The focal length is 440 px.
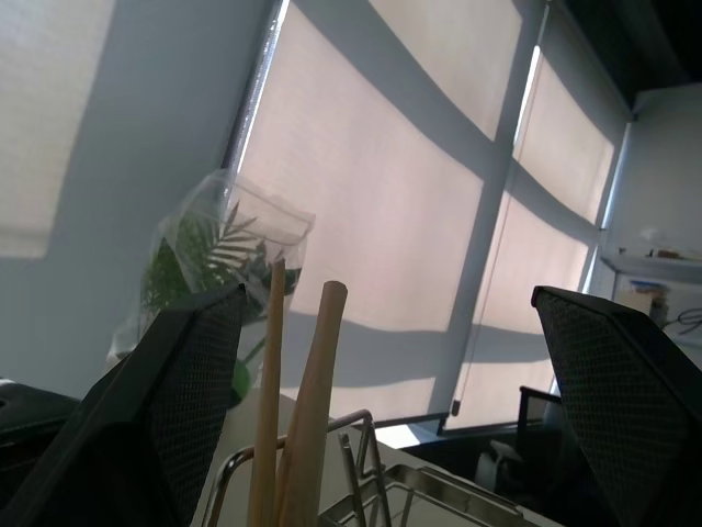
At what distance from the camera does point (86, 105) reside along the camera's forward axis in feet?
2.300

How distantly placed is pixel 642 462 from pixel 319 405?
67 mm

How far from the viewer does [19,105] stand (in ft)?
2.099

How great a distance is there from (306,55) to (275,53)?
8.6 cm

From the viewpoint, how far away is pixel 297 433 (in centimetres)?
10.0

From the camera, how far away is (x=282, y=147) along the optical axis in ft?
3.376

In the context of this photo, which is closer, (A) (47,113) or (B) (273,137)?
(A) (47,113)

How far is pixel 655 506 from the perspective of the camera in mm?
64

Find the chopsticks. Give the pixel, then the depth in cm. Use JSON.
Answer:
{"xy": [313, 406], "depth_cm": 10.6}

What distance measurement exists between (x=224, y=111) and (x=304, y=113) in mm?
247

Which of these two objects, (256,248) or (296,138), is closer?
(256,248)

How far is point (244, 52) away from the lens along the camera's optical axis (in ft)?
2.889

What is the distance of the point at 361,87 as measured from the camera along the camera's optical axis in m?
1.171

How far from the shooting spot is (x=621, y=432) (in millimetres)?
71

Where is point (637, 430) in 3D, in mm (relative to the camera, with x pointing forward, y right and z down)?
(67, 45, 27)

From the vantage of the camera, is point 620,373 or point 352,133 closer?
point 620,373

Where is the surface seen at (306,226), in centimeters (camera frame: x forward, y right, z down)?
(62.6, -6.5, -5.3)

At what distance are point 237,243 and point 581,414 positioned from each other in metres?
0.484
